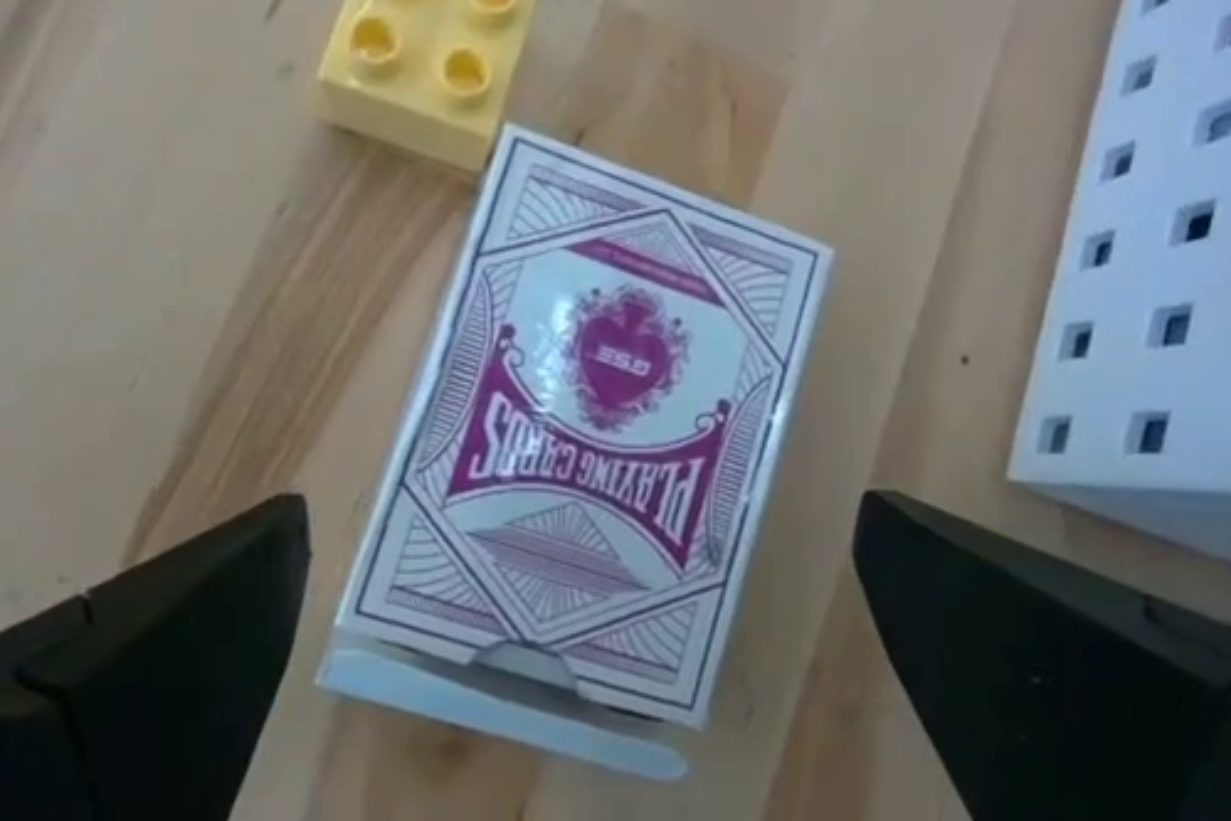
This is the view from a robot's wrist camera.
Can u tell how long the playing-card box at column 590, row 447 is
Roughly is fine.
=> Around 10 centimetres.
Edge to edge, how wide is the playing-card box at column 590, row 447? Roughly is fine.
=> Around 6 centimetres.
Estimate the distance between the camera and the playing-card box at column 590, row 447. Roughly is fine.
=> Around 14 centimetres.
